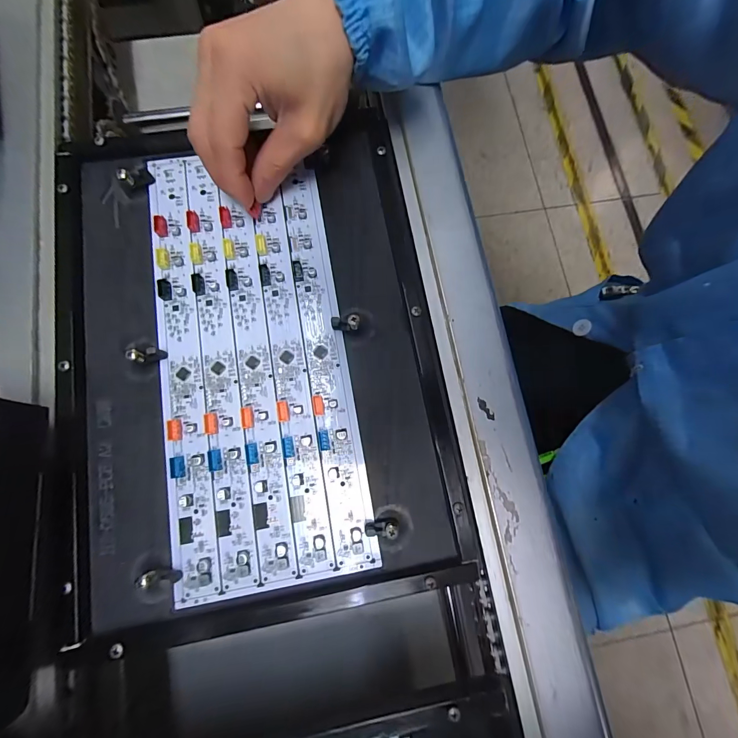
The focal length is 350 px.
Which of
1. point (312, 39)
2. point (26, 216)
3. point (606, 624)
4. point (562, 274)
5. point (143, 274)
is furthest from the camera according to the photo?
point (562, 274)

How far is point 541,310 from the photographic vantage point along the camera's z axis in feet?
1.511

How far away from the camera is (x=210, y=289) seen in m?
0.241

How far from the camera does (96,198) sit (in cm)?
25.3

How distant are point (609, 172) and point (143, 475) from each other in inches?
57.36

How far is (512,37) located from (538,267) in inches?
35.70

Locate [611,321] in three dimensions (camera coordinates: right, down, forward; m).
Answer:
(0.265, -0.052, 0.387)

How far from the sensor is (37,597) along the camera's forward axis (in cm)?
18.3

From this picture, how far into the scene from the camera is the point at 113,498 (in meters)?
0.212

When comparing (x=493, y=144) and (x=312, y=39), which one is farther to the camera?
(x=493, y=144)

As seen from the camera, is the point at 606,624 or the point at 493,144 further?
the point at 493,144

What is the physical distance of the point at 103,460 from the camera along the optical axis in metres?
0.216

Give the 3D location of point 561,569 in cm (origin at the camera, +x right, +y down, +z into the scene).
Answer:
(11.2, 11.7, 20.5)

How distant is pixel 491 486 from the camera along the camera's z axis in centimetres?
21.3

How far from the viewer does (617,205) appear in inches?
43.76

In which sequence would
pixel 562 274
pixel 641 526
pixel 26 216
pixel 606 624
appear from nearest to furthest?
pixel 26 216 < pixel 641 526 < pixel 606 624 < pixel 562 274

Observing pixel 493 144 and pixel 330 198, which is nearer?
pixel 330 198

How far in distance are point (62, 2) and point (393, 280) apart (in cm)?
36.3

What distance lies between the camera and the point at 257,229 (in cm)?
25.3

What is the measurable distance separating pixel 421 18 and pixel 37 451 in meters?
0.341

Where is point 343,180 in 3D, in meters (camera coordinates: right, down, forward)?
(-0.019, -0.140, 0.264)

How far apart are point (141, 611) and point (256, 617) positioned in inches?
2.61

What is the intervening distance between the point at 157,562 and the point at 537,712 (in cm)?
23.0
